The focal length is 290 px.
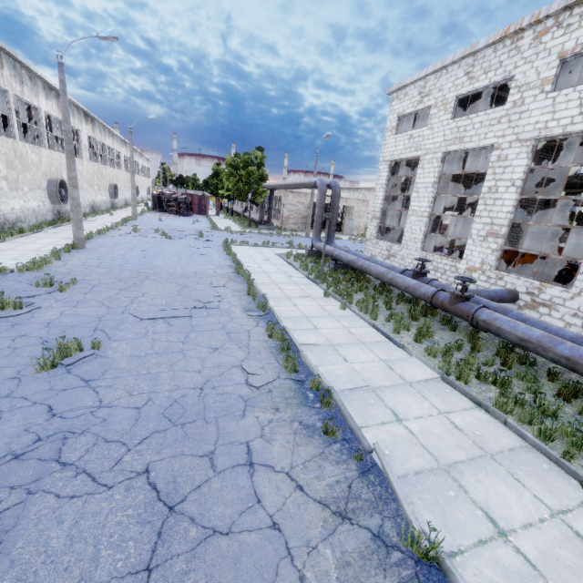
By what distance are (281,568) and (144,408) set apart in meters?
3.25

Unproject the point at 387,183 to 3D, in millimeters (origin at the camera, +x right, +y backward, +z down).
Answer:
(6450, -19562, -7244)

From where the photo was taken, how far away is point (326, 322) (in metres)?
9.57

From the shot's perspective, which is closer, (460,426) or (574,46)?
(460,426)

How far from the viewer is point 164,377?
232 inches

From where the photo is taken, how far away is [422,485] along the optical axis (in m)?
4.18

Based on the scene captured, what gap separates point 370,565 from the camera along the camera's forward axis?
3.17 m

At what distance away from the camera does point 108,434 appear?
444 cm

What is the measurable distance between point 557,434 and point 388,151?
18237 mm

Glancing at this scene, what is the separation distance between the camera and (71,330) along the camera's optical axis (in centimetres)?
732

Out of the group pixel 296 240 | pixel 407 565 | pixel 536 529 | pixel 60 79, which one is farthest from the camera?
pixel 296 240

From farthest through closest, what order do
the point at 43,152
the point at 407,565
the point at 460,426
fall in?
the point at 43,152
the point at 460,426
the point at 407,565

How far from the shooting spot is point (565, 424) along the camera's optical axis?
532 cm

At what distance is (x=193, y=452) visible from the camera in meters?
4.29

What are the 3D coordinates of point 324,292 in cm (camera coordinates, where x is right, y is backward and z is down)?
(139, -1218, 6)

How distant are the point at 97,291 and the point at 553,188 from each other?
112 ft

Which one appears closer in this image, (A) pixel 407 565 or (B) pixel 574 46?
(A) pixel 407 565

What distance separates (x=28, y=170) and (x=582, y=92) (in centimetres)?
2848

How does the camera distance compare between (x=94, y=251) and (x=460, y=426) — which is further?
(x=94, y=251)

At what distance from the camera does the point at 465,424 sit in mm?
5535

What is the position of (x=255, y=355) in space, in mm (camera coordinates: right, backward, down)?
(-869, -7043, 1552)

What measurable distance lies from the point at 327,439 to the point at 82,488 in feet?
11.1

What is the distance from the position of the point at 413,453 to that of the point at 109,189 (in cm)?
4450
